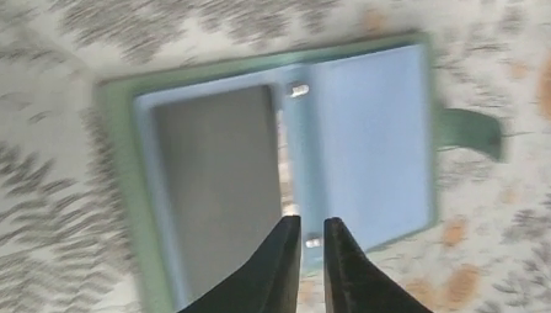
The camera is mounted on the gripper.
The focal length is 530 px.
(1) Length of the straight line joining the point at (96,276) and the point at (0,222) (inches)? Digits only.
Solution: 1.6
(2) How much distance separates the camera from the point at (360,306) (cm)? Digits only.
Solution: 8.2
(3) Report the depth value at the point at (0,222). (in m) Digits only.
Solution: 0.193
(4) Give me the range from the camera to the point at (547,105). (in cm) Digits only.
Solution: 31.7
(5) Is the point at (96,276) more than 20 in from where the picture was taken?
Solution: no
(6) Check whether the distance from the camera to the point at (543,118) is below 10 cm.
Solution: no
